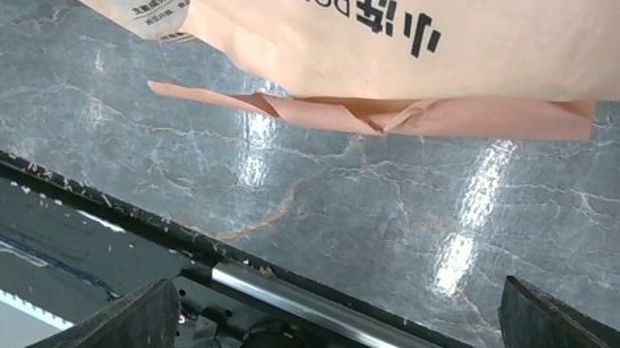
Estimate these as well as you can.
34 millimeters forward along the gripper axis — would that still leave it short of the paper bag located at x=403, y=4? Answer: Yep.
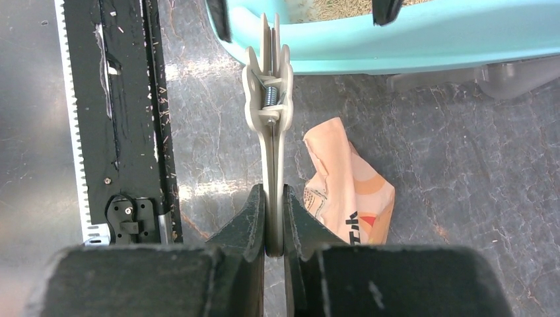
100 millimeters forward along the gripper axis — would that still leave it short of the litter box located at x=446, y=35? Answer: Yep.
